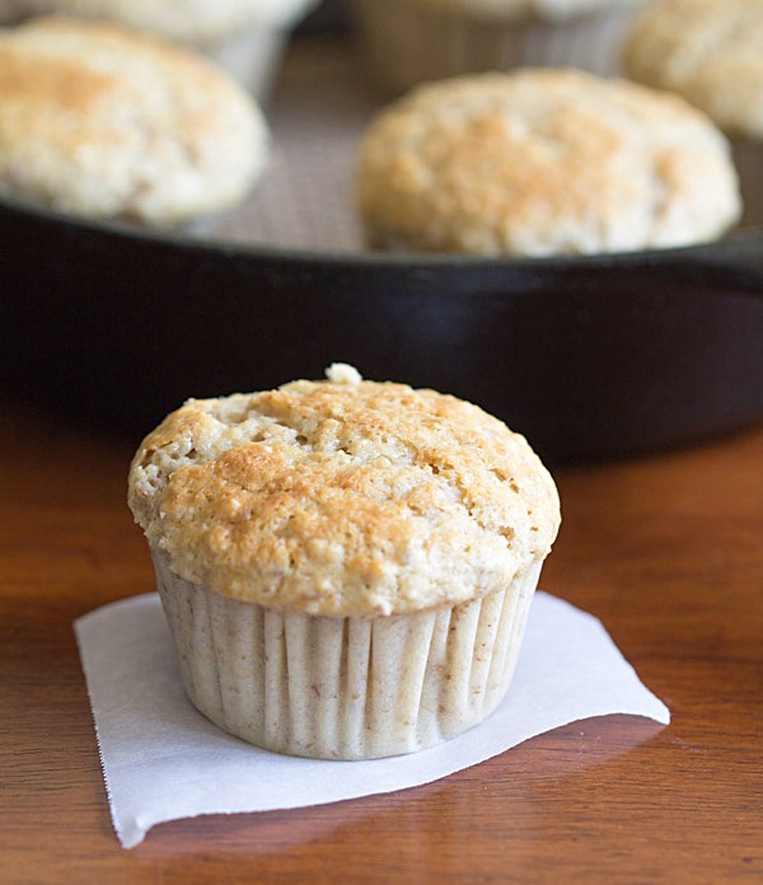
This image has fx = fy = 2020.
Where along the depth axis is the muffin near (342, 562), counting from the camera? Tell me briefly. Around 0.318 m.
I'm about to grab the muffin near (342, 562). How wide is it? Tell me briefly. About 0.067 m across.
